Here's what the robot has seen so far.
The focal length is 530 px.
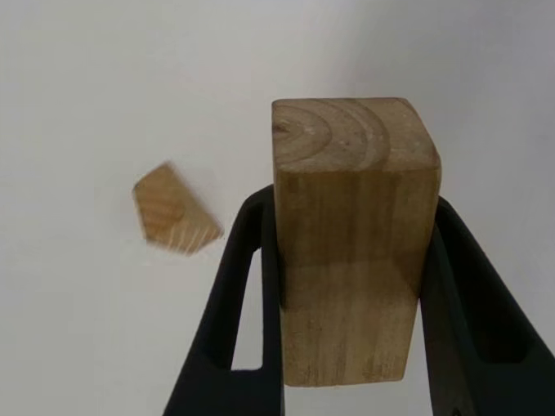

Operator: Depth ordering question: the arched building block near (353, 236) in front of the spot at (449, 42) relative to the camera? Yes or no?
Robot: yes
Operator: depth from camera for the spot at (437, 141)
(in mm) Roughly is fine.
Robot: The depth of the spot at (437, 141) is 248 mm.
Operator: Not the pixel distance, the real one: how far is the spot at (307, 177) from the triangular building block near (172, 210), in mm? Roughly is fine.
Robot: distance from the spot at (307, 177) to the triangular building block near (172, 210) is roughly 180 mm
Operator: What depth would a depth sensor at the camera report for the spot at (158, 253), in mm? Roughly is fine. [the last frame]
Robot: The spot at (158, 253) sits 293 mm from the camera.
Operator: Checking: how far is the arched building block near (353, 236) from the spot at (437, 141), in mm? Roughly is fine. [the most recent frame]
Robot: A straight line from the arched building block near (353, 236) to the spot at (437, 141) would be 167 mm long.
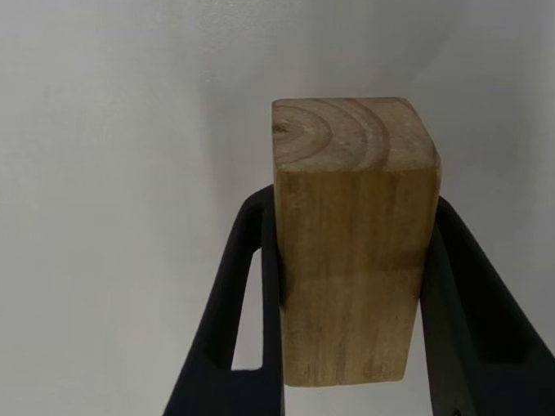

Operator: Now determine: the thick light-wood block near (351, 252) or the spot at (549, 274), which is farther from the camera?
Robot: Between the spot at (549, 274) and the thick light-wood block near (351, 252), the one that lies farther from the camera is the spot at (549, 274).
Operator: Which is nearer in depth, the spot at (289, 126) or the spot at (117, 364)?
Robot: Of the two, the spot at (289, 126) and the spot at (117, 364), the one nearest the camera is the spot at (289, 126).
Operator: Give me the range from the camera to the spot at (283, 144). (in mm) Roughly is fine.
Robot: The spot at (283, 144) lies at roughly 98 mm from the camera.
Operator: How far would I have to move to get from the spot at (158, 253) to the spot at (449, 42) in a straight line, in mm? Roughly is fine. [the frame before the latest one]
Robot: Measured point to point, the spot at (158, 253) and the spot at (449, 42) are 183 mm apart.
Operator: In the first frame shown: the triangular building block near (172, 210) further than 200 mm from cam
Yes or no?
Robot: yes
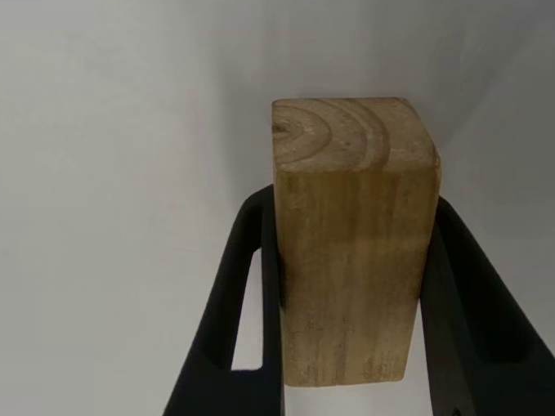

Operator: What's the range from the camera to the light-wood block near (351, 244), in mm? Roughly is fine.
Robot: The distance between the camera and the light-wood block near (351, 244) comes out to 97 mm.
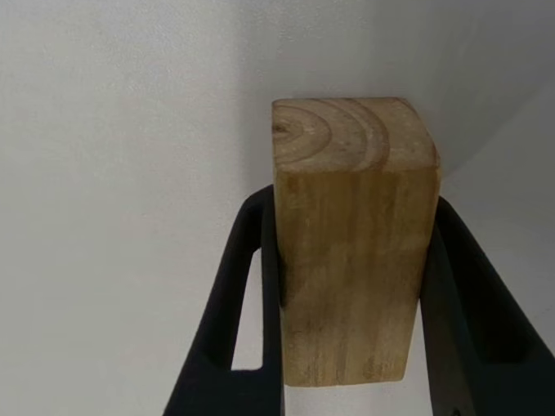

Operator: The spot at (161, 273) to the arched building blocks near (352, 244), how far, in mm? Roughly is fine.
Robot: The real-world distance between the spot at (161, 273) and the arched building blocks near (352, 244) is approximately 77 mm.
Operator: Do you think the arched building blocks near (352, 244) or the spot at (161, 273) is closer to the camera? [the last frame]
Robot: Out of the arched building blocks near (352, 244) and the spot at (161, 273), closest to the camera is the arched building blocks near (352, 244).
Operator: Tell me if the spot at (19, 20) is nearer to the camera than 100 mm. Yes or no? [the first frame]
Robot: no
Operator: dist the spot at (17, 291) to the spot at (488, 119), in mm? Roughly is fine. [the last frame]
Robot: The straight-line distance between the spot at (17, 291) and the spot at (488, 119) is 149 mm.
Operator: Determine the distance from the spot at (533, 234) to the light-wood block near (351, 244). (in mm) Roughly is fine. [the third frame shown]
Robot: The Euclidean distance from the spot at (533, 234) to the light-wood block near (351, 244) measures 60 mm.
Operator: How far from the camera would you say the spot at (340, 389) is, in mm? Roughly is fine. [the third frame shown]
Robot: The range from the camera to the spot at (340, 389) is 171 mm.
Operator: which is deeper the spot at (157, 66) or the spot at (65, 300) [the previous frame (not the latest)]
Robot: Given the spot at (157, 66) and the spot at (65, 300), the farther one from the lens is the spot at (65, 300).
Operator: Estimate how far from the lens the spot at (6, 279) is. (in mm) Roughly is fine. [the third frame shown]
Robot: The estimated depth of the spot at (6, 279) from the camera is 172 mm.
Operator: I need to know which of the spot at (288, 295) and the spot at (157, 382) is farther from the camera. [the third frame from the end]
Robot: Comparing the spot at (157, 382) and the spot at (288, 295), the more distant object is the spot at (157, 382).
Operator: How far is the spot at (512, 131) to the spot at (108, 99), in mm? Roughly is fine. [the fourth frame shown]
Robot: The Euclidean distance from the spot at (512, 131) to the spot at (108, 99) measures 93 mm.
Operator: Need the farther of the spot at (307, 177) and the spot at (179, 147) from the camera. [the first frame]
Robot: Given the spot at (307, 177) and the spot at (179, 147), the farther one from the lens is the spot at (179, 147).
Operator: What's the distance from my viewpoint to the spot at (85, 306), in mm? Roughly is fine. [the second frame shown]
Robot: In camera coordinates, the spot at (85, 306) has a depth of 178 mm.
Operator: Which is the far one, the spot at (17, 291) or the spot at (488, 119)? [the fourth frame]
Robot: Of the two, the spot at (17, 291) and the spot at (488, 119), the farther is the spot at (17, 291).
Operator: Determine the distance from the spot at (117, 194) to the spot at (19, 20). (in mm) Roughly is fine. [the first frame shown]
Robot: Straight-line distance, the spot at (117, 194) to the spot at (19, 20): 91 mm.
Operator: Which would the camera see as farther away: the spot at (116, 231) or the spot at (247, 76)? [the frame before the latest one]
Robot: Of the spot at (116, 231) and the spot at (247, 76), the more distant from the viewpoint is the spot at (116, 231).
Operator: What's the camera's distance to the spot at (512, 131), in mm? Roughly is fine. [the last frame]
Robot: The camera depth at the spot at (512, 131) is 112 mm.
